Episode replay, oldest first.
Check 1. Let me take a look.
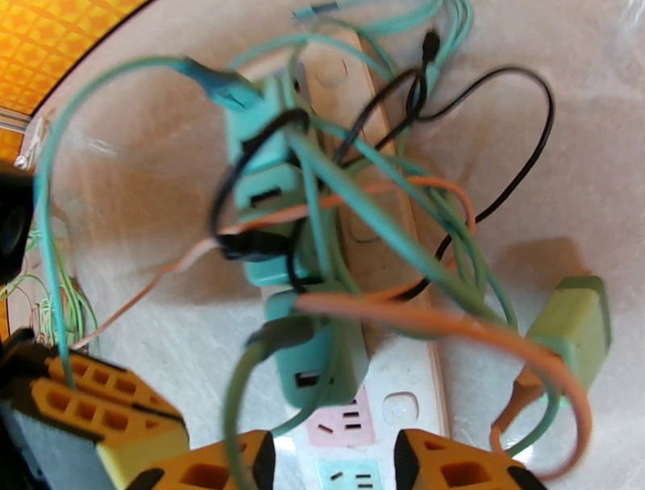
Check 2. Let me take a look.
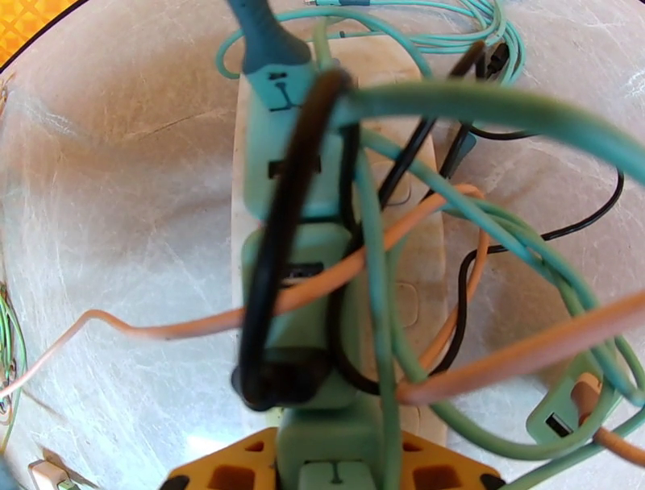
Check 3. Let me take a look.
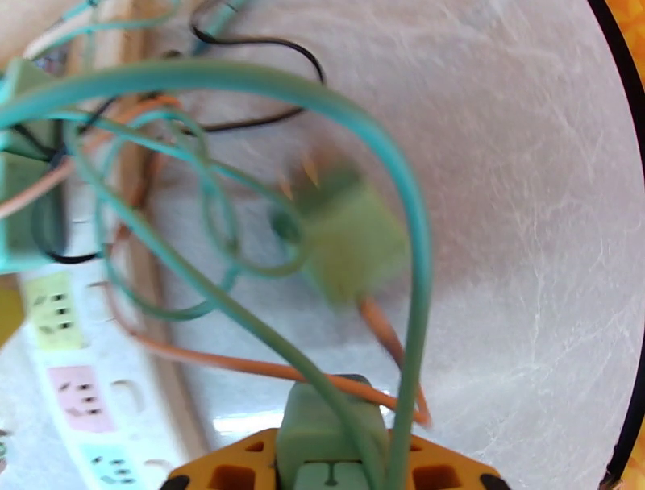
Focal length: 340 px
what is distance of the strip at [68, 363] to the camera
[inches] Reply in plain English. Around 4.3 inches.
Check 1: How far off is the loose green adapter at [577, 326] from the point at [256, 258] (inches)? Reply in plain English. About 4.8 inches, straight-line.
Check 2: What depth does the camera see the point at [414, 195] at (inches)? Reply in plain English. Looks like 4.2 inches.
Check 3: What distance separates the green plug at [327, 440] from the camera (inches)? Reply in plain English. Somewhere near 2.5 inches.
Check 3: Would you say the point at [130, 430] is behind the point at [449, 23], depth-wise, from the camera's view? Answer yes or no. No.
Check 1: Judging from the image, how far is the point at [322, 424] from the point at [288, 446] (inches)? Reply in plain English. Around 2.3 inches, point to point.
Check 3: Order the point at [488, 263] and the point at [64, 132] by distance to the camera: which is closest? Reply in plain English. It looks like the point at [64, 132] is nearer.
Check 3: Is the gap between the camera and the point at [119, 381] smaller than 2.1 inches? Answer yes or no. No.
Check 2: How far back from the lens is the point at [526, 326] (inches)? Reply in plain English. 5.2 inches from the camera.
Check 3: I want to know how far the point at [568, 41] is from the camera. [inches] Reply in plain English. I'd say 6.4 inches.
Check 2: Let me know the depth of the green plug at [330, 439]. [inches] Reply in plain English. Close to 2.6 inches.
